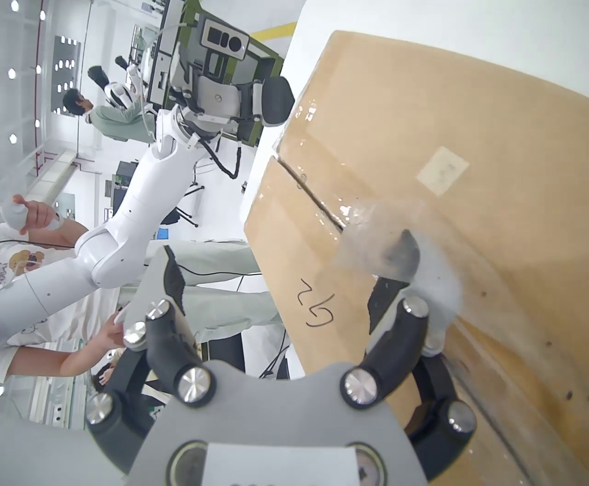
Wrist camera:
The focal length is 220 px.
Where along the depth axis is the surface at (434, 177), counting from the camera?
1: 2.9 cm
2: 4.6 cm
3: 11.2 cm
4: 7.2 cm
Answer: 3: 11.2 cm
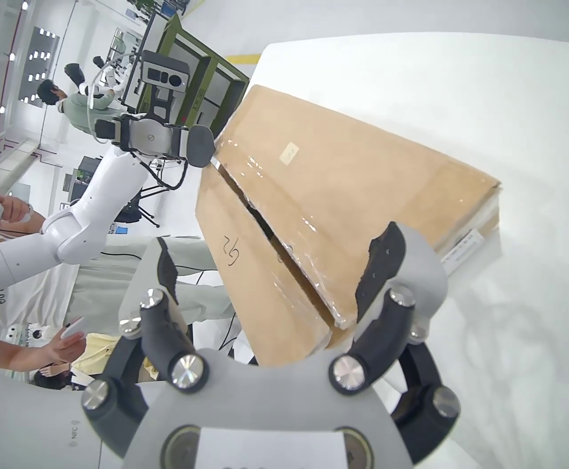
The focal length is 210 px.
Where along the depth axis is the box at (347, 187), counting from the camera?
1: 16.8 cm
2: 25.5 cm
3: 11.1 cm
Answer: 1: 16.8 cm
